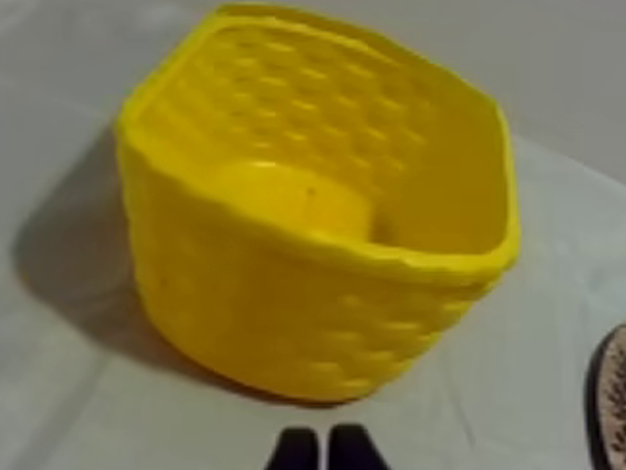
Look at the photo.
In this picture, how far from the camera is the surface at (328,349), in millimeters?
329 mm

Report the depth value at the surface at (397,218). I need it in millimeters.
490 mm

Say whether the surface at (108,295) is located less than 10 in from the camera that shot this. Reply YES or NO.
NO

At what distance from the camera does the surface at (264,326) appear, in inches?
12.7 in

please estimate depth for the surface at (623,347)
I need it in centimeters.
46.4 cm

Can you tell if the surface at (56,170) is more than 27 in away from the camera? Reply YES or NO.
NO

